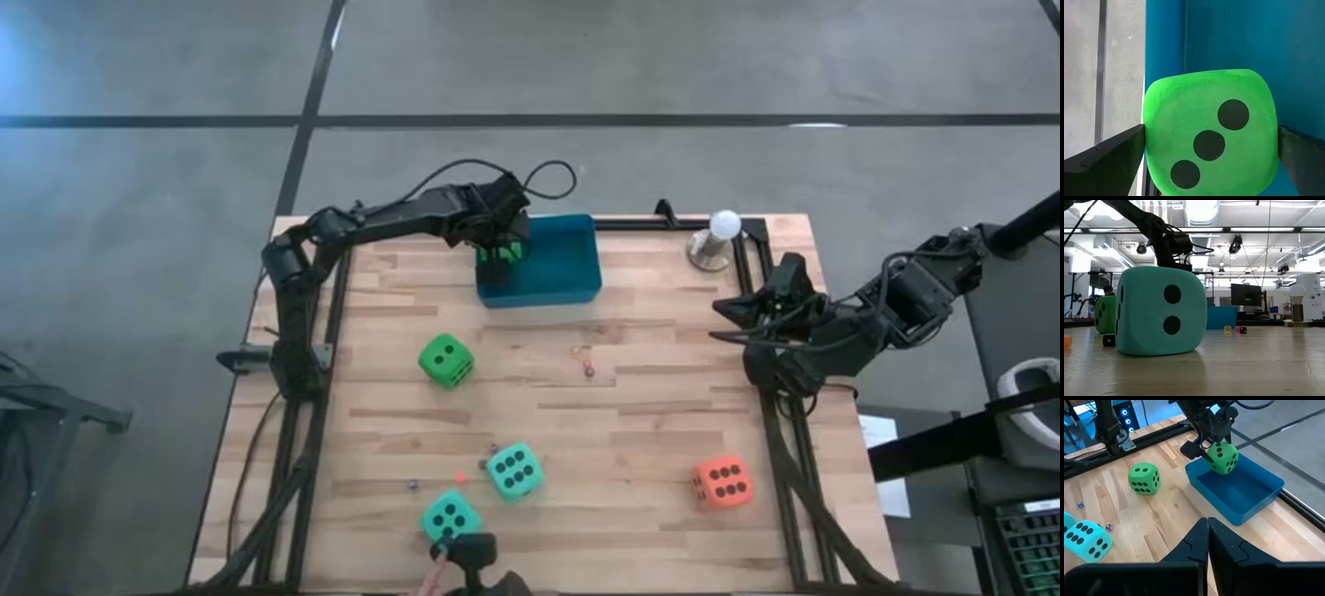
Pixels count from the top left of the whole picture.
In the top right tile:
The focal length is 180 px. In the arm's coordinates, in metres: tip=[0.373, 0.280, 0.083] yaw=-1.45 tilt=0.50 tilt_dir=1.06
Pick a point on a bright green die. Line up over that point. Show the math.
Bright green die: pixel (1209, 142)
Going straight down, the gripper lands at: (1210, 130)
Offset right in the picture ≈ 0.003 m
Offset up in the picture ≈ -0.004 m
Picture right, in the arm's axes = (cos(yaw), sin(yaw)) = (cos(-1.45), sin(-1.45)) = (0.121, -0.993)
Picture up, in the arm's axes = (-sin(yaw), cos(yaw)) = (0.993, 0.121)
Move = offset right × picture right + offset up × picture up = 0.003 × (0.121, -0.993) + (-0.004) × (0.993, 0.121) = (-0.004, -0.003) m
New position = tip + move = (0.373, 0.280) + (-0.004, -0.003) = (0.369, 0.277) m
Distance to move = √((-0.004)² + (-0.003)²) = 0.005 m
Already lined up (within 0.02 m)? 0.005 < 0.02, so yes
